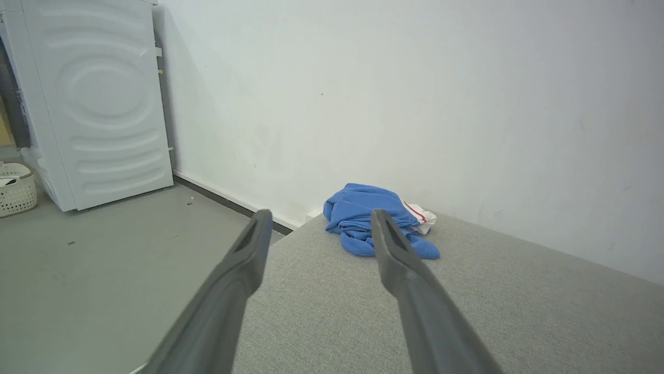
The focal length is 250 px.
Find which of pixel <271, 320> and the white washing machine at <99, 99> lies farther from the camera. white washing machine at <99, 99>
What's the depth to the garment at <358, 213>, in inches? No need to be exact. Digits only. 16
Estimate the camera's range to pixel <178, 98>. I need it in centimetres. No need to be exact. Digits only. 124
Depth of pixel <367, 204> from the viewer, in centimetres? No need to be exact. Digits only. 45
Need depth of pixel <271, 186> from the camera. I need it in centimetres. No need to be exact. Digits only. 108
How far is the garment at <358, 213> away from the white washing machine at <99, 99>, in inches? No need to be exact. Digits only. 50
